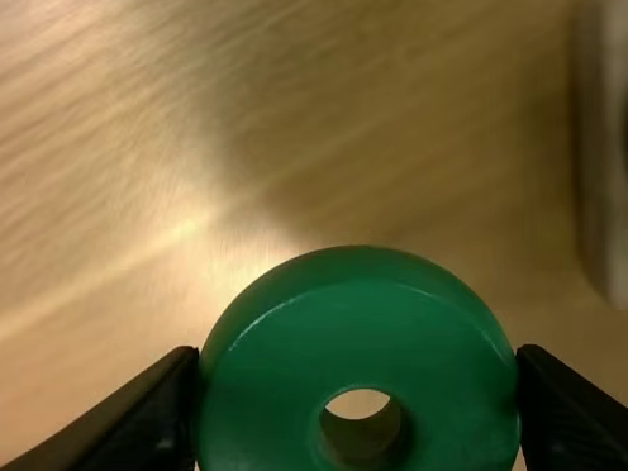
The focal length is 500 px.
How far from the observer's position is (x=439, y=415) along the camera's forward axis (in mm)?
78

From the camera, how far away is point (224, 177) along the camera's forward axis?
0.141 metres

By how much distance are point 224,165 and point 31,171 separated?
0.052 meters

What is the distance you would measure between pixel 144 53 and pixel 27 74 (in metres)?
0.031

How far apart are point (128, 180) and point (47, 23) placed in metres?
0.044

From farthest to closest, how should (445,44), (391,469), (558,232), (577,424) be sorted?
(558,232) > (445,44) > (391,469) > (577,424)

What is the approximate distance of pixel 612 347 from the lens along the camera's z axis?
164 mm

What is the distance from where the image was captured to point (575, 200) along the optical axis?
0.474ft

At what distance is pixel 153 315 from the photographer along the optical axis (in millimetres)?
157

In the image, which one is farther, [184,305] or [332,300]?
[184,305]

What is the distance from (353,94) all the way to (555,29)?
0.058 m

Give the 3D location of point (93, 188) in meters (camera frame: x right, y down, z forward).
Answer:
(-0.061, -0.013, 0.141)

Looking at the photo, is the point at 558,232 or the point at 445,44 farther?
the point at 558,232

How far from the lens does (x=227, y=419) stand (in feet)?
0.257

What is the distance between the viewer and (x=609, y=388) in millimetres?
170

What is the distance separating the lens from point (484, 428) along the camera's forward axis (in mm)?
78

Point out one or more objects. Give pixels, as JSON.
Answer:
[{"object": "green ring", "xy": [362, 342]}]

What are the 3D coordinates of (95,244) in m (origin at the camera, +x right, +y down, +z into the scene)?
(-0.063, 0.002, 0.148)
